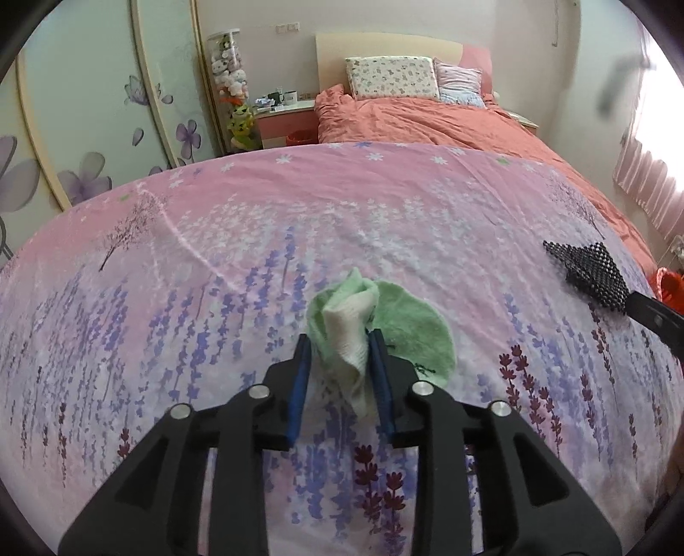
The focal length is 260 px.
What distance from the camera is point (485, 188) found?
228 millimetres

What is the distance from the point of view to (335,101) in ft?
4.190

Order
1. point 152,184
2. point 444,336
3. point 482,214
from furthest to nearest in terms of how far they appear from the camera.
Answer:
1. point 152,184
2. point 482,214
3. point 444,336

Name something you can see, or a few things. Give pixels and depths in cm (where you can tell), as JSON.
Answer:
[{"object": "pink flowered sheet", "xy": [299, 205], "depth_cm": 21.1}, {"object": "mesh", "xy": [592, 274]}]

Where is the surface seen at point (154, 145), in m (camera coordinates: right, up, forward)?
(-0.919, 0.659, 0.926)

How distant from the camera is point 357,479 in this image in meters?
0.088

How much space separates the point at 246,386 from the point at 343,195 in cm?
16.9

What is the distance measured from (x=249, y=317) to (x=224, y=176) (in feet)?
0.655

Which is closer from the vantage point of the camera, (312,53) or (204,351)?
(204,351)

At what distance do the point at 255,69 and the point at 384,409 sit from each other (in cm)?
208.8

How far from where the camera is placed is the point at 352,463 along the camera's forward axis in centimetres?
9.3

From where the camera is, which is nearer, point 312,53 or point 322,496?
point 322,496

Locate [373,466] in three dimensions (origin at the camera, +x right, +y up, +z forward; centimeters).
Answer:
(1.4, -8.0, 9.1)

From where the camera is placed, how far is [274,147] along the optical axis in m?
1.571

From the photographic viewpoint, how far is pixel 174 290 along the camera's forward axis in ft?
0.517

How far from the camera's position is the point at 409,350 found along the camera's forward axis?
0.366 ft

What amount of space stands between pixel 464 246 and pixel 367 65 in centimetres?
177.6

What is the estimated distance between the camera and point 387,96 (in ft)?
4.539
